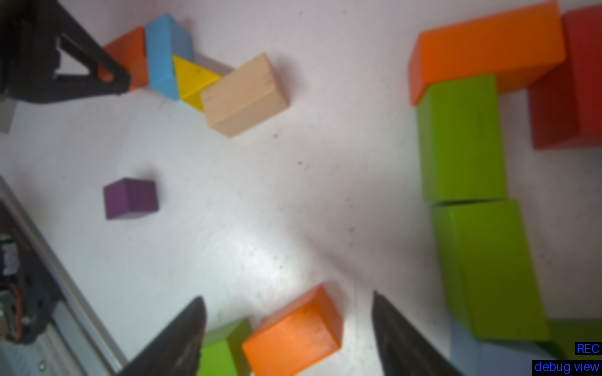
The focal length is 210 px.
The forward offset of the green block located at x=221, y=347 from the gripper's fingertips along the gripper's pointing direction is 0.021 m.
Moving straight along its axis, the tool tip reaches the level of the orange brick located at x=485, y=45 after 0.071 m.
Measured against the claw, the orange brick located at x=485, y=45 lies right.
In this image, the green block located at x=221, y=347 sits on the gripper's left.
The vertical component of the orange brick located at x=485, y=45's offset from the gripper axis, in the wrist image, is 0.101 m up.
